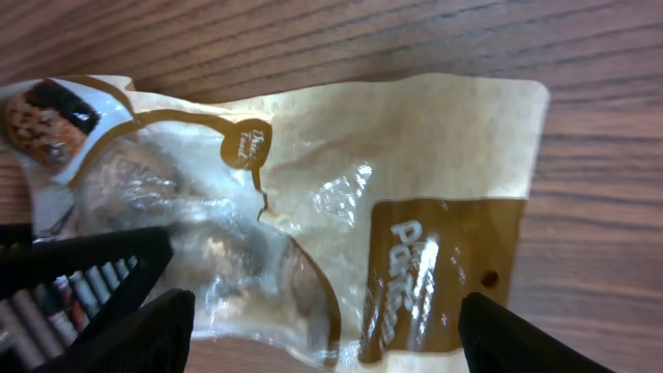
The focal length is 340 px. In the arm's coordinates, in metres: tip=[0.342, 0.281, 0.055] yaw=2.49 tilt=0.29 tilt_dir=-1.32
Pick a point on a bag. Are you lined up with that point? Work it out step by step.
Bag: pixel (335, 193)
Spot straight below the gripper: (357, 237)
Error right in the picture ≈ -0.010 m
Error up in the picture ≈ 0.019 m
Picture right, in the arm's axes = (cos(yaw), sin(yaw)) = (cos(2.49), sin(2.49)) = (-0.795, 0.606)
Picture up, in the arm's axes = (-sin(yaw), cos(yaw)) = (-0.606, -0.795)
Move = error right × picture right + error up × picture up = -0.010 × (-0.795, 0.606) + 0.019 × (-0.606, -0.795) = (-0.004, -0.021) m
Target = tip + move = (0.342, 0.281) + (-0.004, -0.021) = (0.338, 0.260) m
Length of the move = √((-0.004)² + (-0.021)²) = 0.021 m
Lined up (within 0.02 m)? 0.021 ≥ 0.02, so no
